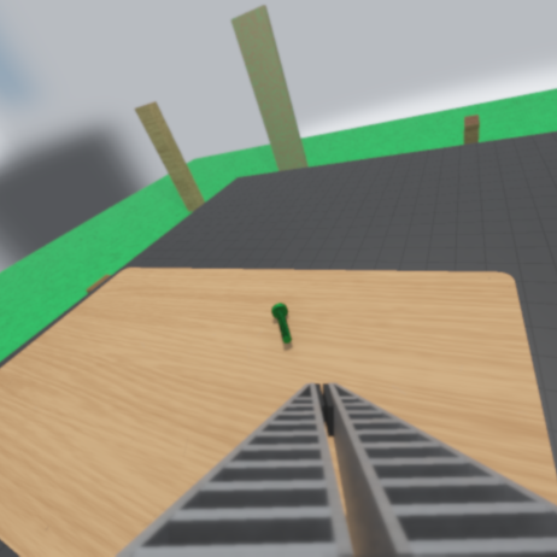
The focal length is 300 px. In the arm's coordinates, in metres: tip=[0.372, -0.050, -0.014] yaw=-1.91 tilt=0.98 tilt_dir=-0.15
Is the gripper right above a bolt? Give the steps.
Bolt: at (280, 314)
Where the gripper would land if lowered vertically: (348, 462)
Offset right in the picture: about -0.042 m
Offset up in the picture: about 0.119 m
Picture right, in the arm's axes = (cos(yaw), sin(yaw)) = (cos(-1.91), sin(-1.91)) = (-0.333, -0.943)
Picture up, in the arm's axes = (-sin(yaw), cos(yaw)) = (0.943, -0.333)
Move = offset right * picture right + offset up * picture up = -0.042 * (-0.333, -0.943) + 0.119 * (0.943, -0.333) = (0.126, 0.000) m
Target = tip + move = (0.372, -0.050) + (0.126, 0.000) = (0.498, -0.050) m
Distance to move = sqrt(0.126^2 + 0.000^2) = 0.126 m
Lined up (within 0.02 m)? 0.126 >= 0.02, so no
